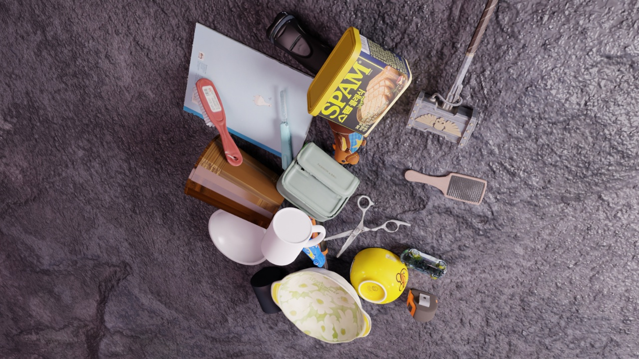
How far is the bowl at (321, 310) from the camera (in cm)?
94.1
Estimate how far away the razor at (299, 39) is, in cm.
73.5
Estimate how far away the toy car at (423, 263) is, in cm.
87.4
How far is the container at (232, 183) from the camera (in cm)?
87.9
